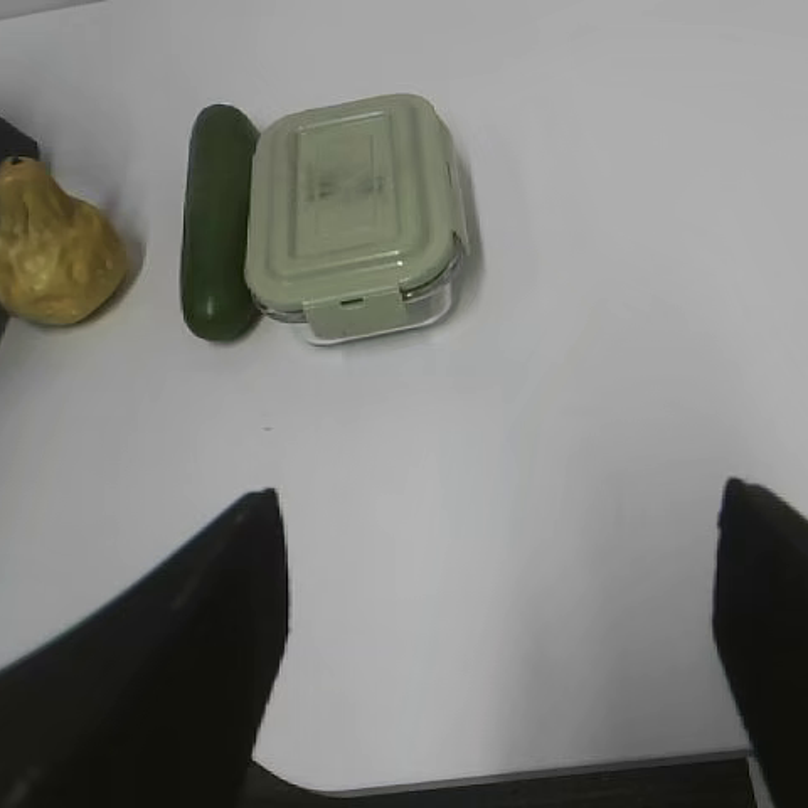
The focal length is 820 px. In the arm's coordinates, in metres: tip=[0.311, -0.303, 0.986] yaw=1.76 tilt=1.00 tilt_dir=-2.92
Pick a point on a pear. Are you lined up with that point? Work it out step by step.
Pear: pixel (53, 260)
Going straight down, the gripper lands at: (523, 766)
Error right in the image ≈ -0.230 m
Error up in the image ≈ 0.235 m
Image right, in the arm's axes = (cos(yaw), sin(yaw)) = (cos(1.76), sin(1.76)) = (-0.188, 0.982)
Image up, in the arm's axes = (-sin(yaw), cos(yaw)) = (-0.982, -0.188)
Move = error right * image right + error up * image up = -0.230 * (-0.188, 0.982) + 0.235 * (-0.982, -0.188) = (-0.188, -0.270) m
Goal = tip + move = (0.311, -0.303) + (-0.188, -0.270) = (0.123, -0.573) m
Length of the move = sqrt((-0.188)^2 + (-0.270)^2) = 0.329 m
Lined up (within 0.02 m)? 0.329 >= 0.02, so no
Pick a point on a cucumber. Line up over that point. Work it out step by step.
Cucumber: pixel (221, 310)
Going straight down, the gripper lands at: (523, 766)
Error right in the image ≈ -0.144 m
Error up in the image ≈ 0.209 m
Image right, in the arm's axes = (cos(yaw), sin(yaw)) = (cos(1.76), sin(1.76)) = (-0.188, 0.982)
Image up, in the arm's axes = (-sin(yaw), cos(yaw)) = (-0.982, -0.188)
Move = error right * image right + error up * image up = -0.144 * (-0.188, 0.982) + 0.209 * (-0.982, -0.188) = (-0.178, -0.181) m
Goal = tip + move = (0.311, -0.303) + (-0.178, -0.181) = (0.133, -0.484) m
Length of the move = sqrt((-0.178)^2 + (-0.181)^2) = 0.254 m
Lined up before moving (within 0.02 m)? 0.254 >= 0.02, so no
